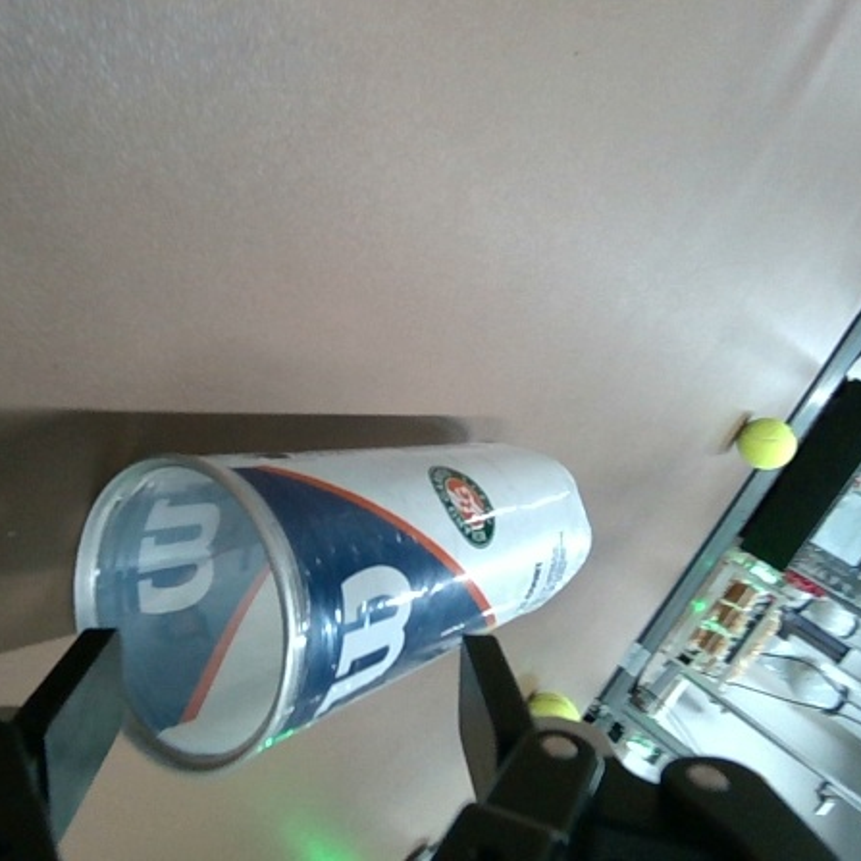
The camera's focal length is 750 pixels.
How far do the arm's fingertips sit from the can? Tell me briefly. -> About 3.0cm straight-line.
